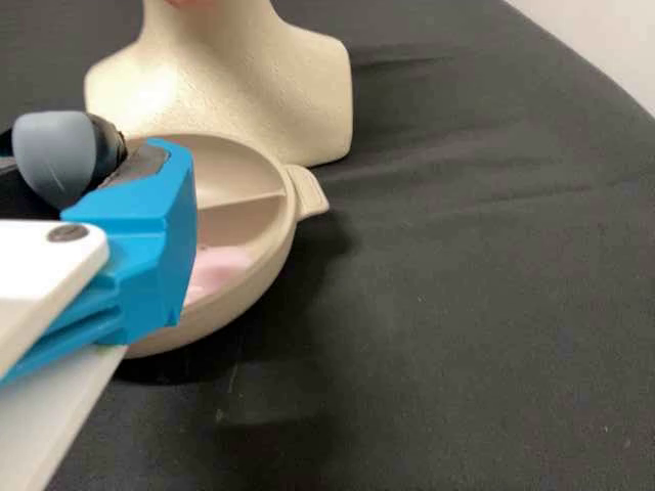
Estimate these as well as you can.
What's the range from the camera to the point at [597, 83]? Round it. 42 centimetres
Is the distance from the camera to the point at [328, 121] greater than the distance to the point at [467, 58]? no
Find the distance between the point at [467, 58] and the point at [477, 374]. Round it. 38 centimetres
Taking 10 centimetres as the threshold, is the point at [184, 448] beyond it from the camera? yes
